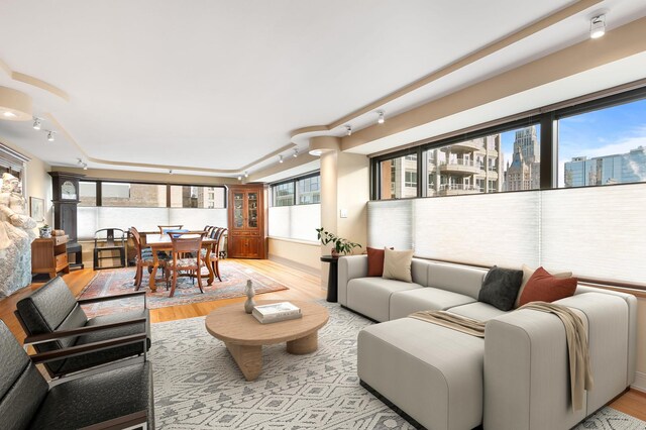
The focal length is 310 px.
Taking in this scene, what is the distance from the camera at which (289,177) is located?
8.24m

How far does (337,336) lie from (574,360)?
2.04 m

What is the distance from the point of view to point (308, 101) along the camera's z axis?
12.3 feet

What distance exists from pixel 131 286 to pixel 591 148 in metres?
6.76

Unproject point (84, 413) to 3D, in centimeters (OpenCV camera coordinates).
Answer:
(-103, 86, 136)

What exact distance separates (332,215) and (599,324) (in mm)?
3640

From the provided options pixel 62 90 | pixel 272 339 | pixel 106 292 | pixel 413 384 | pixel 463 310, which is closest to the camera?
pixel 413 384

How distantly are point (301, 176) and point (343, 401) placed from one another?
20.4ft

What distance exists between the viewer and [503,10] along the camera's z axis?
6.74 feet

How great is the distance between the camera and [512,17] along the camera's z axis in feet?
7.01

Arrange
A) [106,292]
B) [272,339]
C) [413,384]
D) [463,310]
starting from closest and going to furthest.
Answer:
[413,384] → [272,339] → [463,310] → [106,292]

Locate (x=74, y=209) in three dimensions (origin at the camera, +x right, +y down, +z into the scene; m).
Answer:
(-5.96, -0.13, 7.52)

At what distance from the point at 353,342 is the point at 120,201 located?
324 inches

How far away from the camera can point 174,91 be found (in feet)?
11.2

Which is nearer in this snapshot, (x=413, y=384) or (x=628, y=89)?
(x=413, y=384)

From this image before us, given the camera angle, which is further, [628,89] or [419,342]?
[628,89]

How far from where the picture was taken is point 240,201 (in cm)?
932

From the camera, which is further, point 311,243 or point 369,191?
point 311,243

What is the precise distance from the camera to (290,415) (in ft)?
6.63

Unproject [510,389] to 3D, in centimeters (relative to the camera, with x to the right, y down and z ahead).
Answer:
(99, 92, 166)

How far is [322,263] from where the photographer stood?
5.52 metres

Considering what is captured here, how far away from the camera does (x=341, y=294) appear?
14.0 ft

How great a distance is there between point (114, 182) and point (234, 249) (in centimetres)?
370
